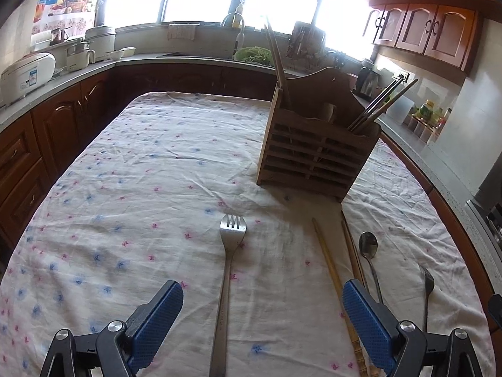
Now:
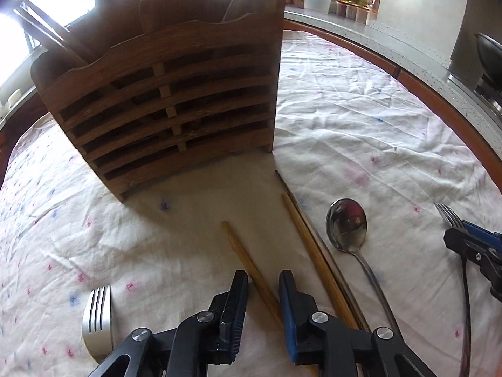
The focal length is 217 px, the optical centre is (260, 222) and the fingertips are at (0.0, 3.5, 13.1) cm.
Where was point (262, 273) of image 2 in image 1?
[327, 246]
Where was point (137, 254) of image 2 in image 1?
[266, 210]
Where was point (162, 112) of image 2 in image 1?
[312, 156]
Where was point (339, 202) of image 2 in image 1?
[367, 232]
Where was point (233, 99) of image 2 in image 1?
[340, 167]
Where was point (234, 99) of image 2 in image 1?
[340, 168]
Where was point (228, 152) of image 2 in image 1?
[321, 191]
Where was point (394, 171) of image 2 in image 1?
[399, 238]
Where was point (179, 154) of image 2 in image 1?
[303, 179]
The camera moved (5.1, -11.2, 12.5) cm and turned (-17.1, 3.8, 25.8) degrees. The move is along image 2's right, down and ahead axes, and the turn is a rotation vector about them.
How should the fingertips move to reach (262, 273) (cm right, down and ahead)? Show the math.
Match in image 1: (327, 246)
Lens distortion: small
Corrected for the turn = (327, 246) rotated by (17.1, -3.8, -25.8) degrees = (303, 154)
Disparity in y = 154 - 273 = -119 px
Pixels from centre = 154 - 222 = -68 px
Depth = (focal length * move down - pixels from centre * move ahead) / disparity = (217 * (-11.2) - (-68) * 12.5) / (-119) = (-2430.4 - (-850)) / (-119) = -1580.4 / (-119) = 13.3 cm
Right of the camera = (x - centre x) * depth / focal length = (262 - 260) * 13.3 / 217 = 0.1 cm
Down from the camera = (y - centre y) * depth / focal length = (273 - 222) * 13.3 / 217 = 3.1 cm
From the fingertips = (right, down, depth) - fingertips = (0.1, 3.1, 13.3) - (0.0, 3.5, 13.1) = (0.1, -0.4, 0.2) cm
If I closed now, would that point be between the fingertips? yes
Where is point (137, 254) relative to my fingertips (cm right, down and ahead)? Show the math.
Match in image 1: (266, 210)
Lens distortion: large, but it mostly cancels out here
Corrected for the turn = (266, 210) rotated by (17.1, -3.8, -25.8) degrees = (231, 146)
Disparity in y = 146 - 254 = -108 px
Pixels from centre = 146 - 222 = -76 px
Depth = (focal length * move down - pixels from centre * move ahead) / disparity = (217 * (-11.2) - (-76) * 12.5) / (-108) = (-2430.4 - (-950)) / (-108) = -1480.4 / (-108) = 13.7 cm
Right of the camera ~ -8.9 cm
Down from the camera ~ 2.3 cm
From the fingertips = (right, down, depth) - fingertips = (-8.9, 2.3, 13.7) - (0.0, 3.5, 13.1) = (-8.9, -1.2, 0.6) cm
If I closed now, would that point be between the fingertips? no
